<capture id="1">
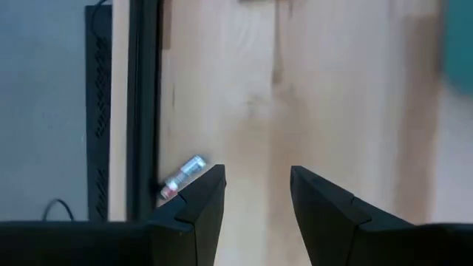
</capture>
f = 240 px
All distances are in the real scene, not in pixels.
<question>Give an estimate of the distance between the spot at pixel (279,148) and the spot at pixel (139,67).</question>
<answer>Straight line: 5.3 inches.</answer>
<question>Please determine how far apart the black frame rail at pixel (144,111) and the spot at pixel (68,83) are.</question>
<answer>About 33.5 inches, straight-line.</answer>
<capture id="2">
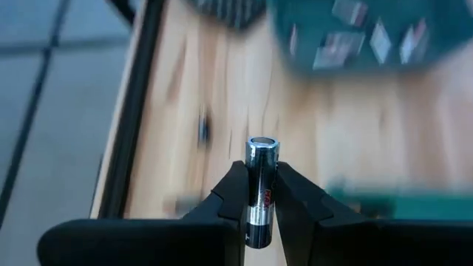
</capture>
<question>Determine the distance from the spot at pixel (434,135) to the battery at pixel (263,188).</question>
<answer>They're about 10.0 inches apart.</answer>
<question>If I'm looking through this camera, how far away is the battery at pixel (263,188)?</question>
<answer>Roughly 3.7 inches from the viewpoint.</answer>
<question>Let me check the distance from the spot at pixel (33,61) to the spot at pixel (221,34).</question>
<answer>About 66.5 inches, straight-line.</answer>
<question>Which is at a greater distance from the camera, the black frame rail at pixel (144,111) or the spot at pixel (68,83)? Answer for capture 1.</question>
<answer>The spot at pixel (68,83) is the more distant one.</answer>
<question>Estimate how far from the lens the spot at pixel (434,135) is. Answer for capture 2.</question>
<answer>9.9 inches from the camera.</answer>
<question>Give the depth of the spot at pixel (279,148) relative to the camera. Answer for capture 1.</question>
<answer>Roughly 7.9 inches from the viewpoint.</answer>
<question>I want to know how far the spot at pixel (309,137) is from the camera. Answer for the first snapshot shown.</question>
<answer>The camera is 7.8 inches from the spot at pixel (309,137).</answer>
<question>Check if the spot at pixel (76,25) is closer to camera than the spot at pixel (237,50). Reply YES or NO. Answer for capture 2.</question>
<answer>NO</answer>
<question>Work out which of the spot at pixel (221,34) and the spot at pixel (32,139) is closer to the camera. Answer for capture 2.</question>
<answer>The spot at pixel (221,34).</answer>
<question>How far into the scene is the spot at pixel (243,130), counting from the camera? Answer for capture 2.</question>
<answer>Close to 11.4 inches.</answer>
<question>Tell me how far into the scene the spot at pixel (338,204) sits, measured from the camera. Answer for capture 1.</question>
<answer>Looks like 2.7 inches.</answer>
